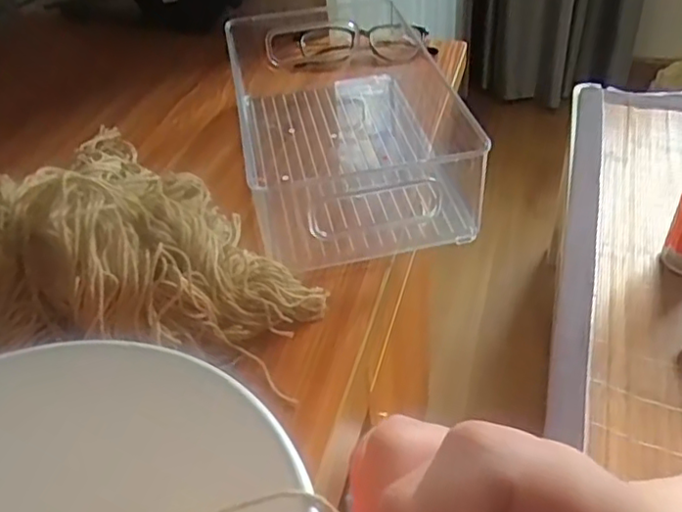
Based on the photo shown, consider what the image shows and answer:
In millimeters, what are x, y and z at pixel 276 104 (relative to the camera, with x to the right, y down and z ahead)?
(-59, -139, 579)

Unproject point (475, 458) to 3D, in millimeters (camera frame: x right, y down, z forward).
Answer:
(31, 47, 147)

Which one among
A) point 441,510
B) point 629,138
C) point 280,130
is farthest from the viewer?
point 629,138

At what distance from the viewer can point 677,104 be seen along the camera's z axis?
3.455ft

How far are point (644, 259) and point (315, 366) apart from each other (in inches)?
25.53

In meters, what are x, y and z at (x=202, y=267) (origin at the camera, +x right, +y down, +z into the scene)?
(-0.079, 0.007, 0.364)

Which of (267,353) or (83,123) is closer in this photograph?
(267,353)

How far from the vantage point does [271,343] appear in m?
0.370

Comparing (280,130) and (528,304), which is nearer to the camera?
(280,130)

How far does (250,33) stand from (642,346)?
0.579 meters

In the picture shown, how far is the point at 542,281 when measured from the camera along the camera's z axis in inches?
57.00

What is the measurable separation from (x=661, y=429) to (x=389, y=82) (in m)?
0.474

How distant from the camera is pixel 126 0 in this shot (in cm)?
71.5

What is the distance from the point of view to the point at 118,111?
831 mm

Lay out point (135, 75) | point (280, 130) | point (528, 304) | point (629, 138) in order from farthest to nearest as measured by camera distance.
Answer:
point (528, 304) → point (629, 138) → point (135, 75) → point (280, 130)

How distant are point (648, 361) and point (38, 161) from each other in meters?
0.842

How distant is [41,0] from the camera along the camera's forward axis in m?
0.752

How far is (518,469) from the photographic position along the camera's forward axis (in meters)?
0.148

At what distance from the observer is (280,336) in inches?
14.62

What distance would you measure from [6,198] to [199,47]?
0.409 meters

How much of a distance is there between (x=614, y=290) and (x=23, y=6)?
2.685 feet

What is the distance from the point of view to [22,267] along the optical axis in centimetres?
33.4

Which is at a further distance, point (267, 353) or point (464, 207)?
point (464, 207)
